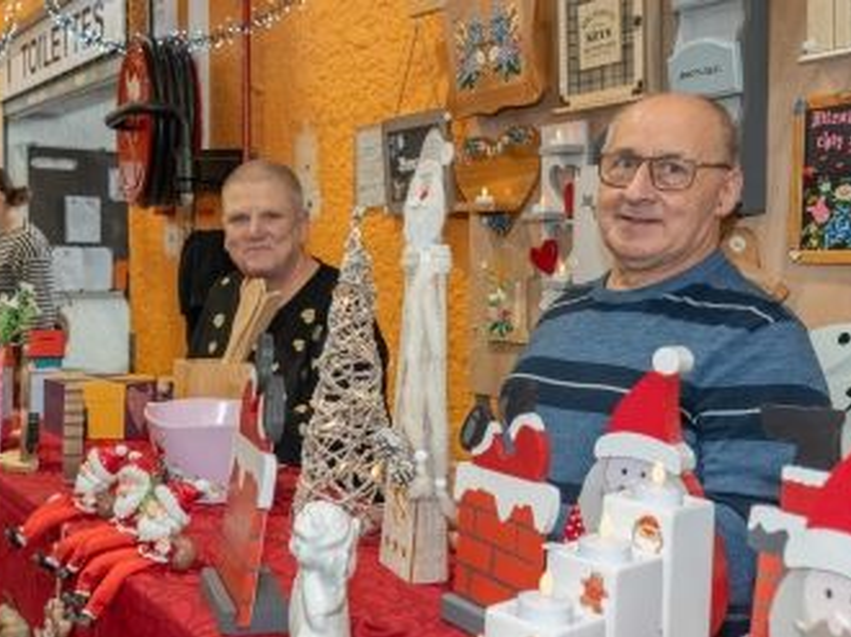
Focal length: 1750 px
Can you tell me whether the eyeglasses at pixel x=658, y=171 or the white wooden block candle at pixel x=682, y=581 is closer to the camera?
A: the eyeglasses B: the white wooden block candle
B
Checking: how far is the santa figure with white beard at pixel x=648, y=457 from my camera right now?
A: 1.38 m B: 0.95 m
A
Has the spot at x=158, y=550 got more than 4.1 m of space between it and the camera?
A: No B: Yes
A
Estimate the distance between the camera and the spot at x=818, y=99.
A: 8.84 m B: 18.43 m C: 4.24 m D: 2.03 m
D
Report the depth value at the spot at x=687, y=78.
A: 1.08 m B: 2.17 m
B
Tell me the distance from the viewpoint to the spot at x=743, y=243.
A: 1.50 m B: 2.17 m C: 1.04 m
B
